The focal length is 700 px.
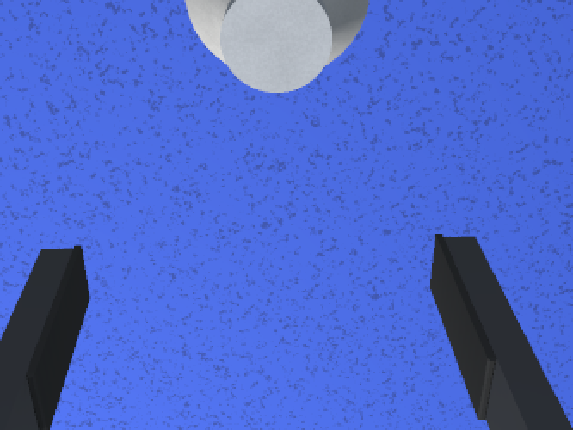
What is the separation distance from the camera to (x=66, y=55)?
37.7cm

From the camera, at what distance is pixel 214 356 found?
1.601 ft

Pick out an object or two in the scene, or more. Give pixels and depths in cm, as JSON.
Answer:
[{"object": "bottle", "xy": [277, 9], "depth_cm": 18.0}]

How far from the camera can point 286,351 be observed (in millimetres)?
486

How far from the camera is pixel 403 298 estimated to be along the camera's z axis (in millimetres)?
464

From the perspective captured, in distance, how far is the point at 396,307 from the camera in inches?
18.39
